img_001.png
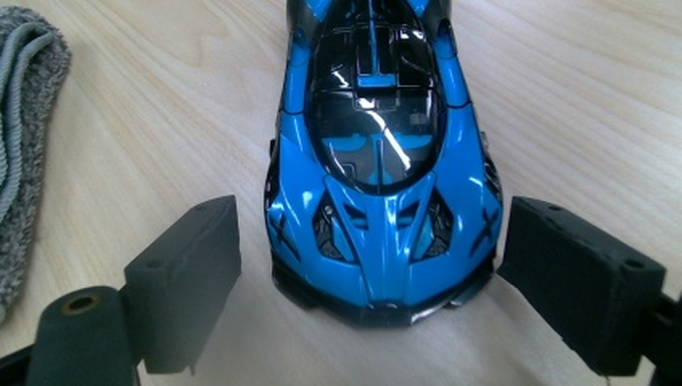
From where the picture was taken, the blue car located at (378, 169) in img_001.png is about 10.2 centimetres away.
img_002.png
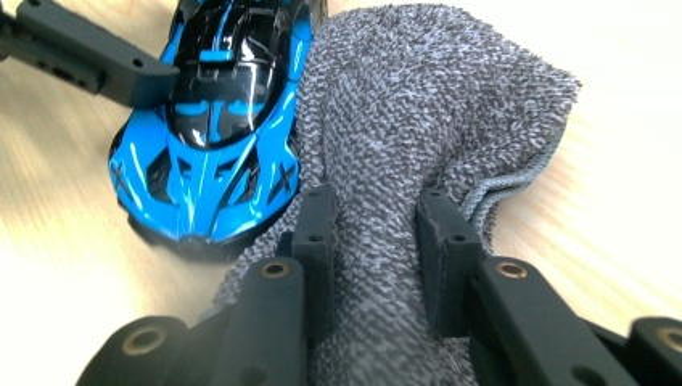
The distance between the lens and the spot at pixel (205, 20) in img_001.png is 18.1 centimetres.
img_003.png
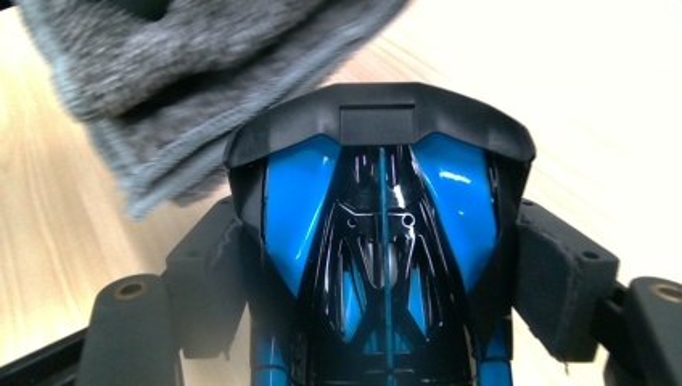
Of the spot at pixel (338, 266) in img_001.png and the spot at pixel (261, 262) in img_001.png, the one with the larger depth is the spot at pixel (261, 262) in img_001.png.
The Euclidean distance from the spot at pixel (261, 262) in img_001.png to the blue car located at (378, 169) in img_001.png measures 5.0 centimetres.
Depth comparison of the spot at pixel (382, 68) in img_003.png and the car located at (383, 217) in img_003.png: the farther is the spot at pixel (382, 68) in img_003.png.
